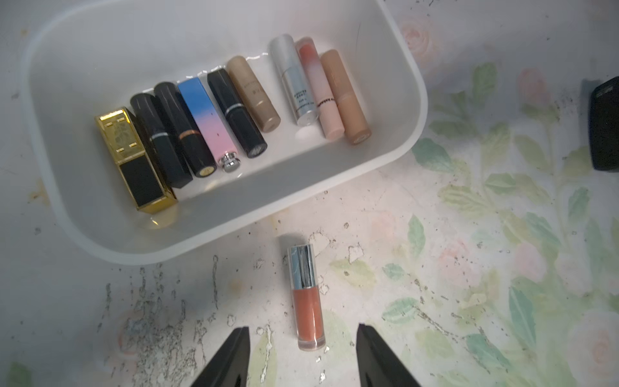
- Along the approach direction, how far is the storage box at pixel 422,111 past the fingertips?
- about 107 millimetres
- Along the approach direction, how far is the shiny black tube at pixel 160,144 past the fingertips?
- about 113 millimetres
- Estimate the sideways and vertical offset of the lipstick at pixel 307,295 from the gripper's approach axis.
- right by 4 millimetres, then down by 47 millimetres
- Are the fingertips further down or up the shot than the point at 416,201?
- down
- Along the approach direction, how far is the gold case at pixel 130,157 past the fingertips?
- about 102 millimetres
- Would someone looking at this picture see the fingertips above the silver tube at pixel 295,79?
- no
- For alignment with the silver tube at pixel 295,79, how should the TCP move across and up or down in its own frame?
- left by 7 millimetres, then up by 96 millimetres
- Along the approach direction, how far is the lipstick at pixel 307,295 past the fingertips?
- about 61 millimetres
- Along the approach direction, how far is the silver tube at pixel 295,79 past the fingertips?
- about 165 millimetres
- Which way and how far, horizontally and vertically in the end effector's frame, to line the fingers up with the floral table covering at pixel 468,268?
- right by 162 millimetres, then down by 57 millimetres
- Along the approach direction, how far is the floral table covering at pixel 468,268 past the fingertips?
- about 101 millimetres
